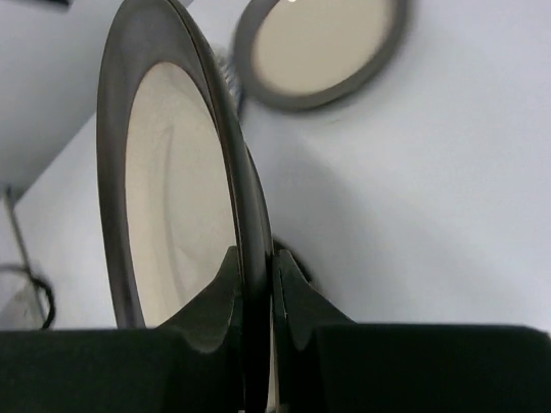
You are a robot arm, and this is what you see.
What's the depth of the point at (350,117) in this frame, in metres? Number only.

0.425

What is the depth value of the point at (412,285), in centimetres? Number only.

34.9

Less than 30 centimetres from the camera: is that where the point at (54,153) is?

No.

